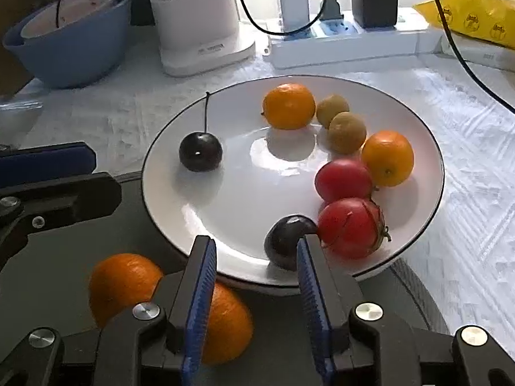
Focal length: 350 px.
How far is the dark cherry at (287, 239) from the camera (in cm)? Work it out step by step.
True size ≈ 2.7 cm
Edges: (274, 264), (302, 215)
Size in the image = √((302 − 274)² + (264 − 215)²) = 56 px
Depth = focal length × true size / size in the image = 350 × 2.7 / 56 = 16.9 cm
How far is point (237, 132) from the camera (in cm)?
25.7
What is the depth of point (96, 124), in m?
0.306
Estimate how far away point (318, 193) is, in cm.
19.4
